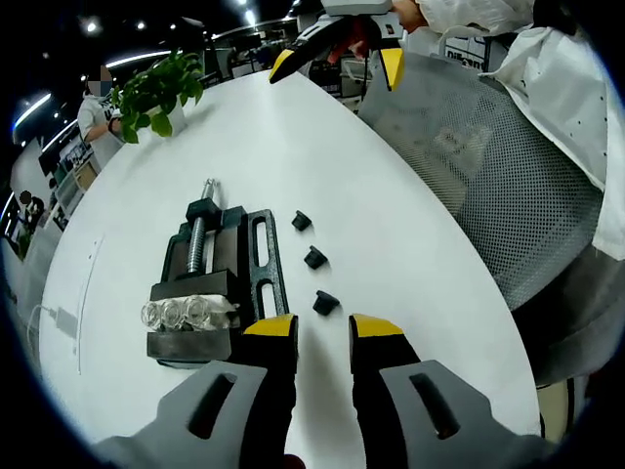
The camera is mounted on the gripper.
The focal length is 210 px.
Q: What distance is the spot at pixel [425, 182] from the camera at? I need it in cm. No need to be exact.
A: 25 cm
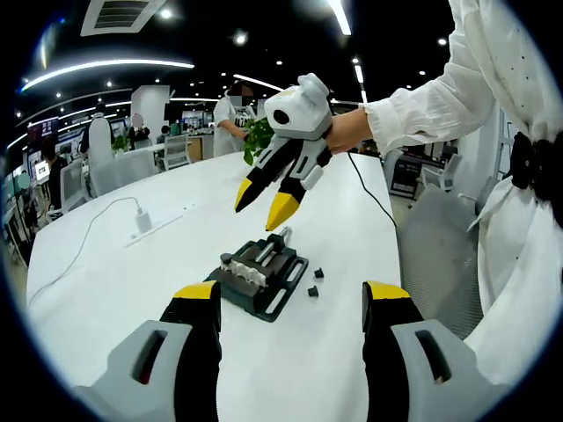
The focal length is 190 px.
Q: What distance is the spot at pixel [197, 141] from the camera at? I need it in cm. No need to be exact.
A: 434 cm
